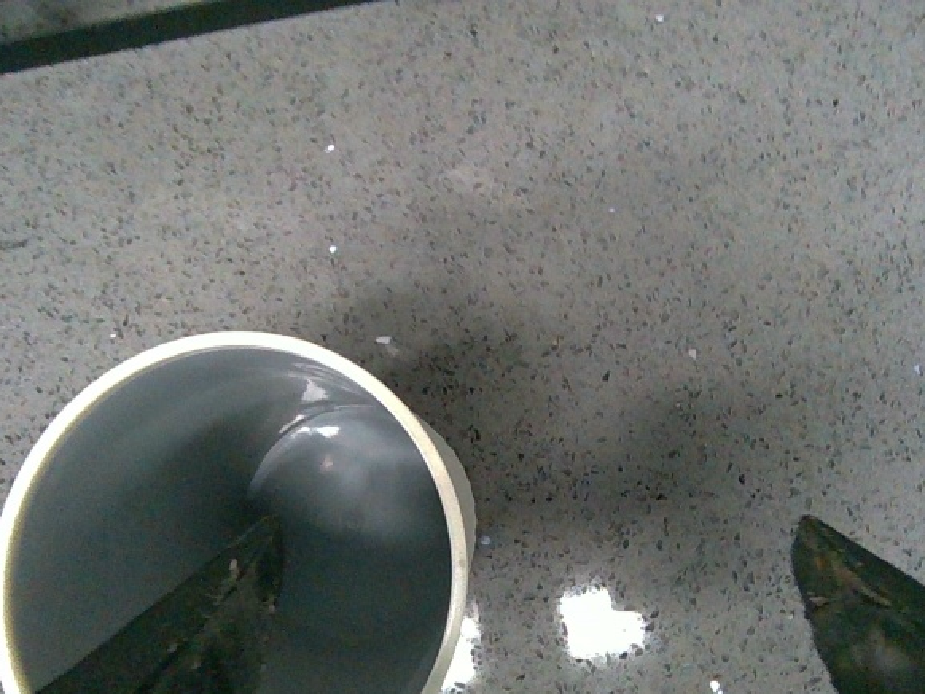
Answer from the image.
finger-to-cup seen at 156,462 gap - 9 centimetres
